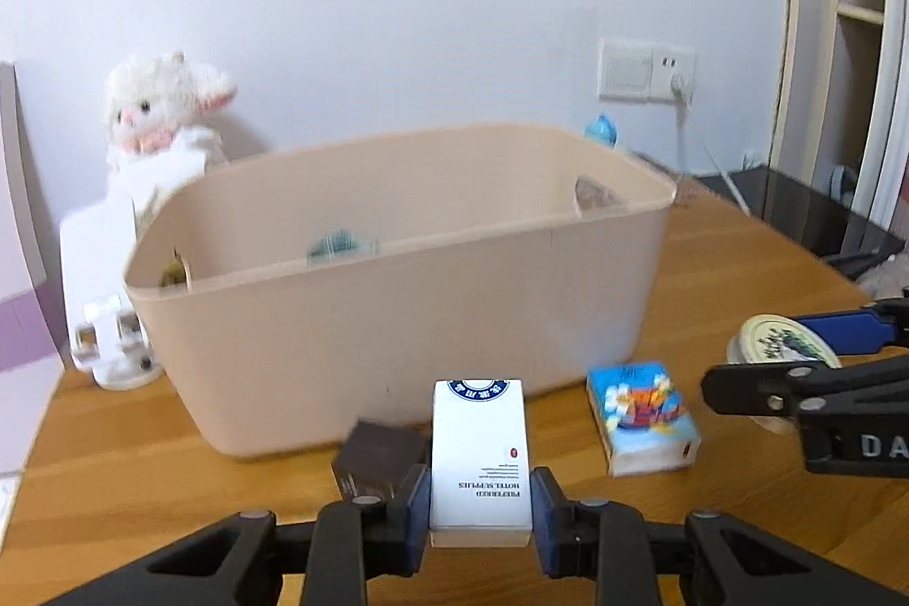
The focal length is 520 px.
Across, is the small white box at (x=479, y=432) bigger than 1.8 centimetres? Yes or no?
yes
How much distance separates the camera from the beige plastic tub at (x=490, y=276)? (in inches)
8.9 inches
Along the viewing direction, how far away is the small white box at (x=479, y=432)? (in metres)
0.158 metres
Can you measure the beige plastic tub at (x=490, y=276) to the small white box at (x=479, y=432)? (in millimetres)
90 millimetres
